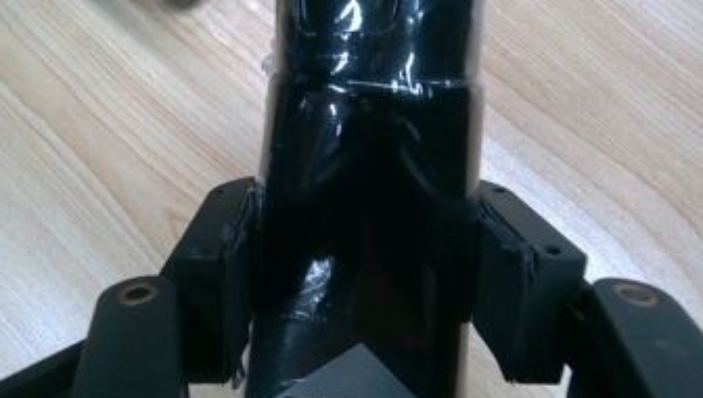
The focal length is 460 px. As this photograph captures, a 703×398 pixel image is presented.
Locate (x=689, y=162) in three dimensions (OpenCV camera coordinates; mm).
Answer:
(131, -14, 186)

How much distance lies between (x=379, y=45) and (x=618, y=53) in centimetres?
16.2

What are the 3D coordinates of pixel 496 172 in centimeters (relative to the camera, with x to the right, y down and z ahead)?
(5.7, -1.0, 18.4)

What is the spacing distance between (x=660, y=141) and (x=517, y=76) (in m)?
0.06

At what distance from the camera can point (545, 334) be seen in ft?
0.25

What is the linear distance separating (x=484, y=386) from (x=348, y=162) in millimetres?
132

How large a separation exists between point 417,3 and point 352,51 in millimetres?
13

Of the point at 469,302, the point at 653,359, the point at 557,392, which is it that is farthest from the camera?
the point at 557,392

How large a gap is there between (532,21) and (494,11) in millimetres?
16

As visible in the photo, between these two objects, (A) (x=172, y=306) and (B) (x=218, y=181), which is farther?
(B) (x=218, y=181)

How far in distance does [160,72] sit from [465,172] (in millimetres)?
160

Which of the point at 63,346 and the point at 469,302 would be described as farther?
the point at 63,346

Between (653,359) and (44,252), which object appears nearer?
(653,359)

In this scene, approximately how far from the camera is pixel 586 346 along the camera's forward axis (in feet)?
0.23

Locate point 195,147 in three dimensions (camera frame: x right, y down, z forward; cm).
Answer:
(-6.5, -2.2, 18.6)

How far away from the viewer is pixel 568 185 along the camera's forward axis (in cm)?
18.4

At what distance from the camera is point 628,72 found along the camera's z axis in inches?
7.54

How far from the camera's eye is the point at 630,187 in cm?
18.4

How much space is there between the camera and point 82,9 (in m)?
0.20

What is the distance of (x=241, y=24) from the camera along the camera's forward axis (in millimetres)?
195

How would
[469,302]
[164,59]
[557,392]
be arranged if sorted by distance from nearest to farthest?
[469,302]
[557,392]
[164,59]

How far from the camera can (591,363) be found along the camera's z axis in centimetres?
6.9

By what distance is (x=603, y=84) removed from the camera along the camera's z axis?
0.625 feet
